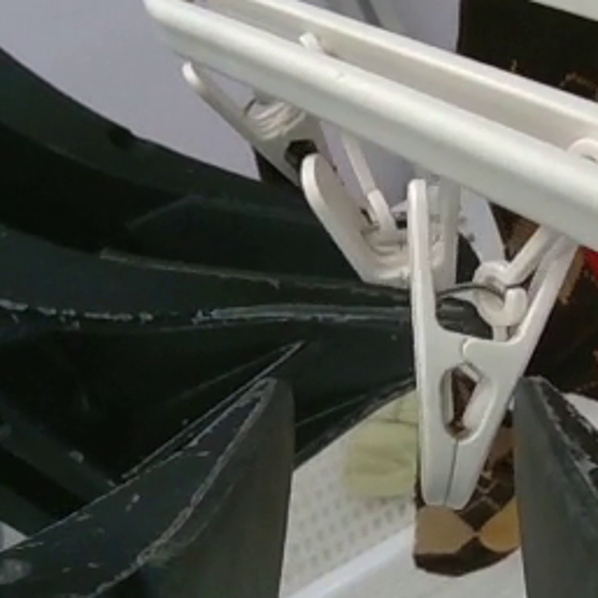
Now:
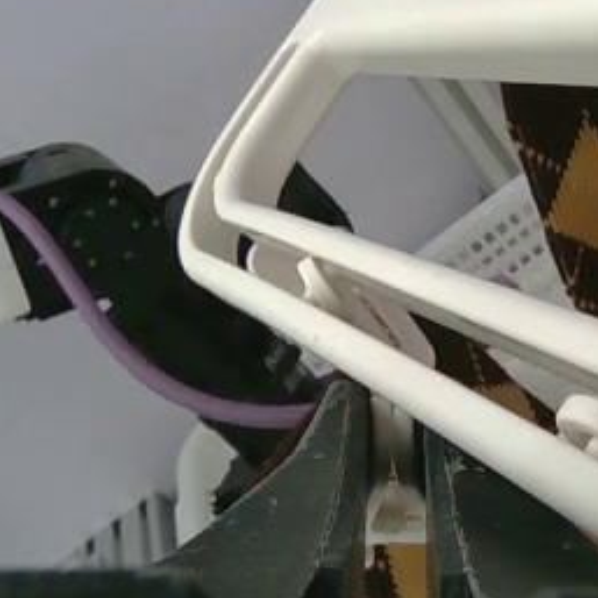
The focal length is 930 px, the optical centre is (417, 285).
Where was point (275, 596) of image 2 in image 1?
on the gripper
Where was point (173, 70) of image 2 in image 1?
[145, 32]
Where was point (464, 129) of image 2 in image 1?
hidden
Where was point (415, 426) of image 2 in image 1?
moved
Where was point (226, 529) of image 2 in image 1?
on the gripper
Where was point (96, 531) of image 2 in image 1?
out of view
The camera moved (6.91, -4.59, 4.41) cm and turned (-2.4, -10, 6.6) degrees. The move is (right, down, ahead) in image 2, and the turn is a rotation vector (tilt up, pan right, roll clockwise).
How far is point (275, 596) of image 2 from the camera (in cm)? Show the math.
Same point in image 1: it moves with the camera, so can't triangulate
Estimated depth: about 6.9 cm
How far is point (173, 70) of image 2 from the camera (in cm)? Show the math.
Same point in image 1: (145, 32)
Lens distortion: small
Without the rotation = (145, 32) rotated by (2.4, 10, -6.6) degrees = (284, 23)
Parallax in x = 284 - 173 = 111 px
Pixels from centre = 284 - 417 = -133 px
Depth = (focal length * move right - pixels from centre * move ahead) / parallax = (930 * 6.91 - (-133) * 4.41) / 111 = (6426.3 - (-586.53)) / 111 = 7012.83 / 111 = 63.2 cm
